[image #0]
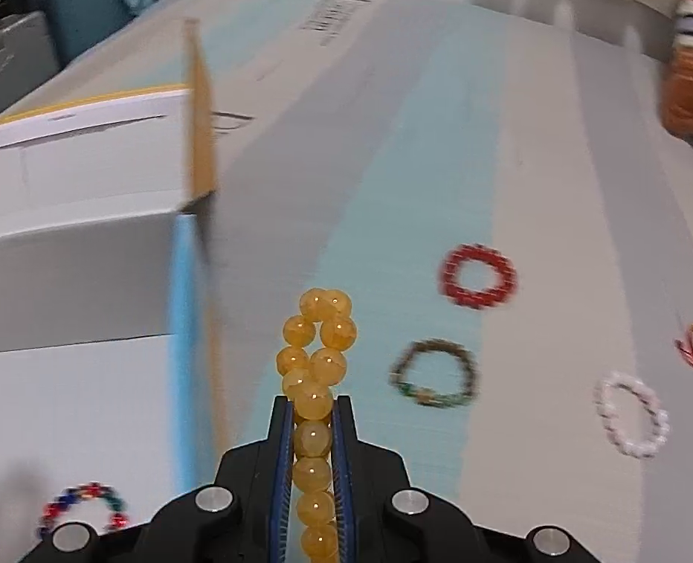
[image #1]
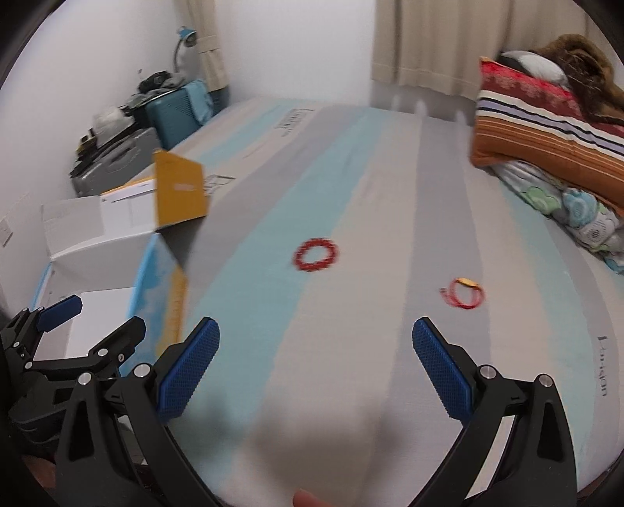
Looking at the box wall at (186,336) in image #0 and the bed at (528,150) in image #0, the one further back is the bed.
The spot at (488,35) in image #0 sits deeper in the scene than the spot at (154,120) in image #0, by 42.4 centimeters.
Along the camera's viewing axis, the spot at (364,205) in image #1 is 51.0 centimeters out.
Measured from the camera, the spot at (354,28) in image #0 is 84.3 centimeters away.
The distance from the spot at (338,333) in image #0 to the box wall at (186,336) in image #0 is 10.8 centimeters.
